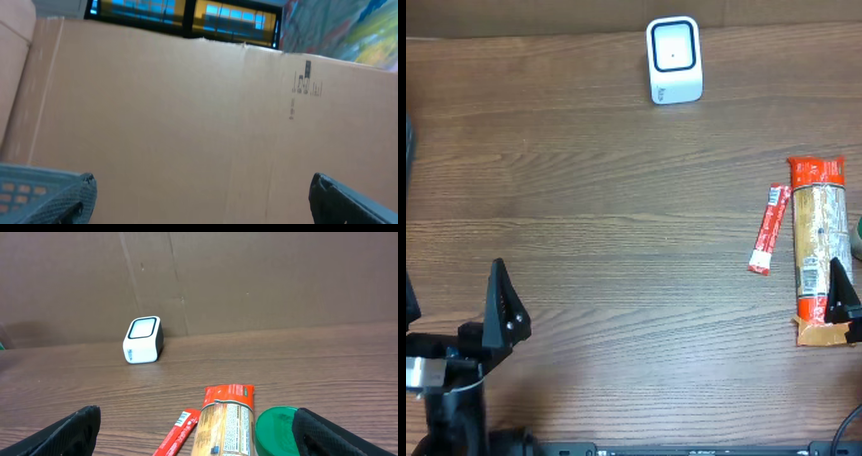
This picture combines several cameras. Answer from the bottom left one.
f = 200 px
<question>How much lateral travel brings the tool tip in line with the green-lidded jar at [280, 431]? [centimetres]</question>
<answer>Right: 8.0 cm</answer>
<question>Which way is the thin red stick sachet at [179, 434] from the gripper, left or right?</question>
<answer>Left</answer>
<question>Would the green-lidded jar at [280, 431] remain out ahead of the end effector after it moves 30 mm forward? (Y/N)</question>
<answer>Y</answer>
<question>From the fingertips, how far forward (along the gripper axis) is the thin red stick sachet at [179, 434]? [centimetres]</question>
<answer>14.2 cm</answer>
